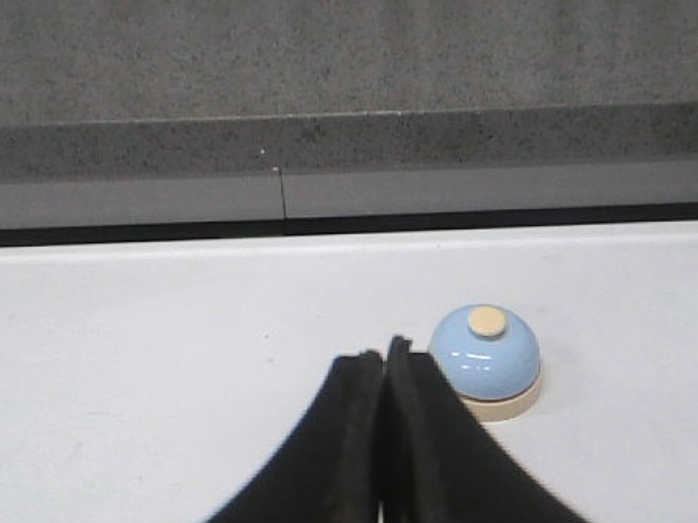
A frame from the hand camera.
Let me know the depth of the surface at (606, 428). (Unit: centimetres)
Answer: 39.0
Is the surface at (634, 195) nearer the camera than the surface at (631, 445), or is it the reverse?
Answer: surface at (631, 445)
what depth is the surface at (619, 35) at
(Unit: centimetres)
Answer: 53.2
distance the surface at (634, 195) and the surface at (395, 124)
(Unit: centimetres)
Answer: 17.6
What's the depth of the surface at (395, 124) in this frame, in centimetres?
Answer: 46.8
